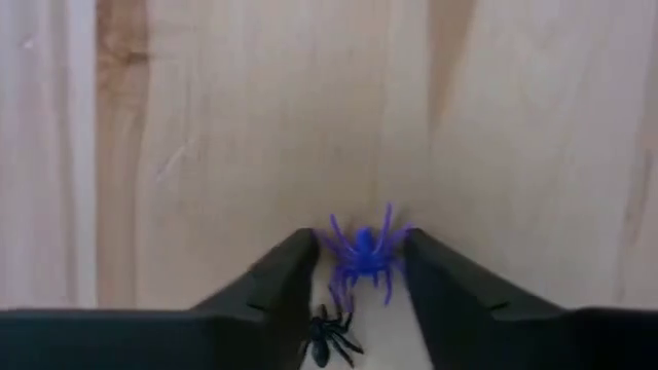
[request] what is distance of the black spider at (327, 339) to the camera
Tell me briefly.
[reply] It's 101 millimetres away.
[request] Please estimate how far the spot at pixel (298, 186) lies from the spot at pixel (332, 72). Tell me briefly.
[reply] That's roughly 33 millimetres.
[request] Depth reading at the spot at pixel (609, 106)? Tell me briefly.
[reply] The depth is 98 millimetres.
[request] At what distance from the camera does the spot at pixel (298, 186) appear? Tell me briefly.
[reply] Its depth is about 95 millimetres.
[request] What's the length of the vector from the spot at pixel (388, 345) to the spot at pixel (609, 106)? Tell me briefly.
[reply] I get 98 millimetres.
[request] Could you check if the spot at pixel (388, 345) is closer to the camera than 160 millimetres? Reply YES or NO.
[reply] YES.
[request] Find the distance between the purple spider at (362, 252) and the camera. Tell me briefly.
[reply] About 98 millimetres.
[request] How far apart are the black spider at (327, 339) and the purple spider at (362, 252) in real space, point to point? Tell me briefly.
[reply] Roughly 30 millimetres in a straight line.
